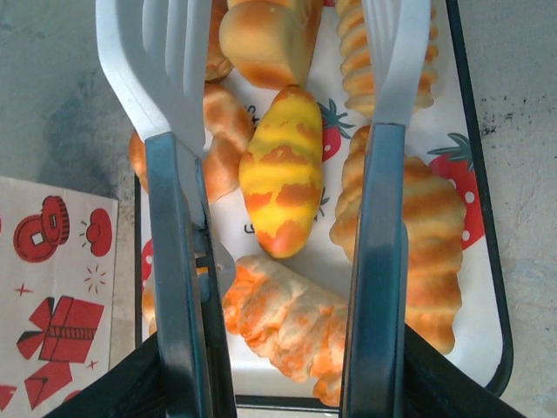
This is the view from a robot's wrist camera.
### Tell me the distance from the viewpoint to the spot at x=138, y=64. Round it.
0.07 meters

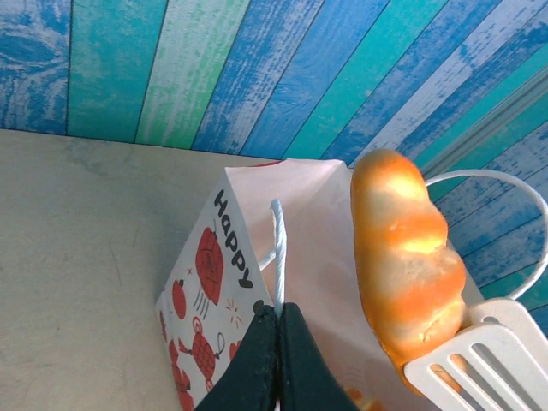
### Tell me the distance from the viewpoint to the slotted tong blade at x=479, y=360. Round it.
0.15 meters

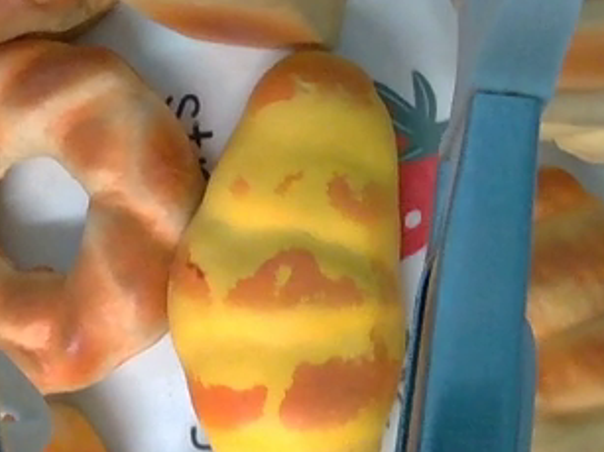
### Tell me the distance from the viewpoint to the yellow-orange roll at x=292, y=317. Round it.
0.18 meters

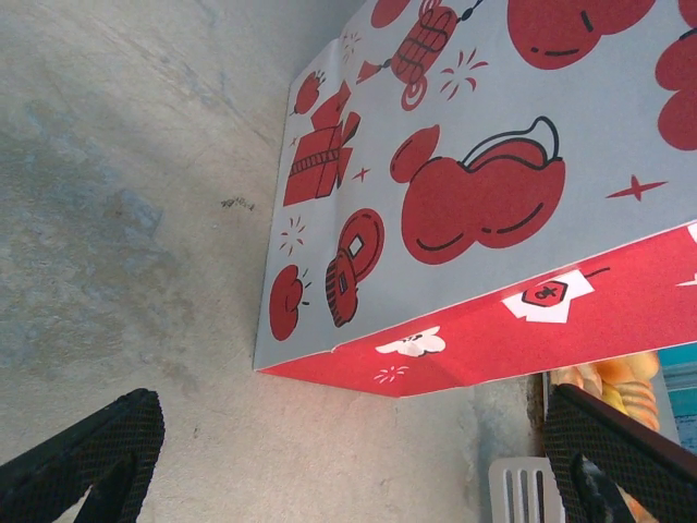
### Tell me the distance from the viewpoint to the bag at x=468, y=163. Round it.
0.15 meters

